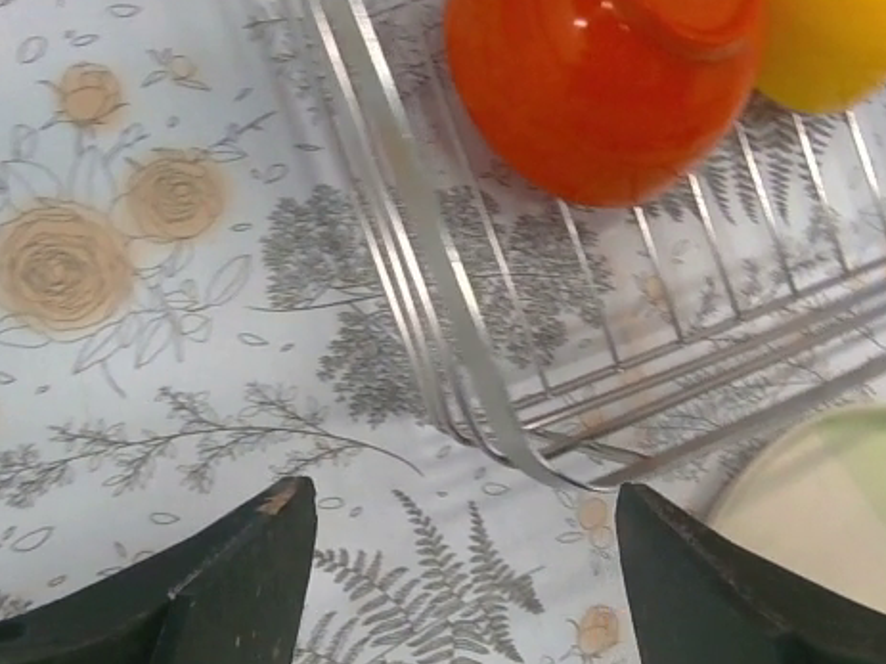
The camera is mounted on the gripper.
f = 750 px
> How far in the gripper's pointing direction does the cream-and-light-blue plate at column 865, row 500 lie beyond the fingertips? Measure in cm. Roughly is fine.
approx. 10 cm
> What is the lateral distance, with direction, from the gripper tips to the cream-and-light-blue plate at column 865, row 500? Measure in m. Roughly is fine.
0.18 m right
